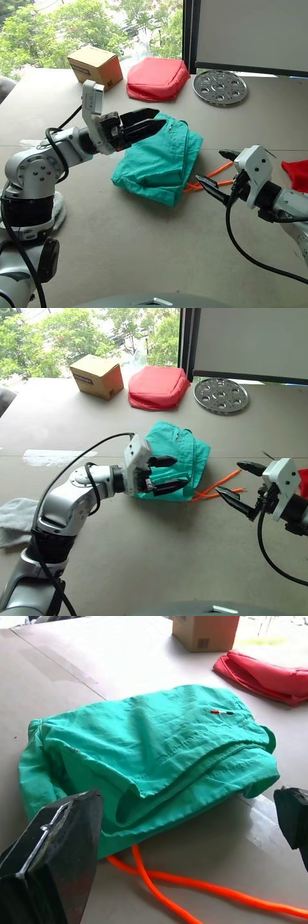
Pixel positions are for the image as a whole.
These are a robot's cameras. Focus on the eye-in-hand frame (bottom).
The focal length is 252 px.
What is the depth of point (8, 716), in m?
0.333
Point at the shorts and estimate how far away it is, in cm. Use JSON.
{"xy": [154, 764], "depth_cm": 21.9}
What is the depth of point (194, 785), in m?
0.208
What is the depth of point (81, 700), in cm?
36.8
